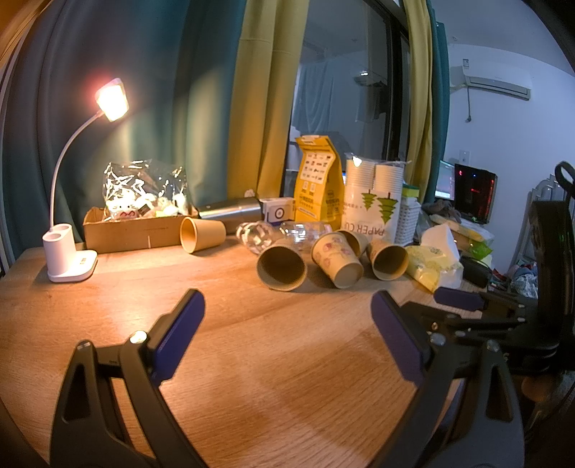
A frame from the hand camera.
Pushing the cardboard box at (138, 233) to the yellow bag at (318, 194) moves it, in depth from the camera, farther
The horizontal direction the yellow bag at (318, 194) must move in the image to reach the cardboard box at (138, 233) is left.
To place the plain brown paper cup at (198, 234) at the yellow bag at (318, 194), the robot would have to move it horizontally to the right in the image.
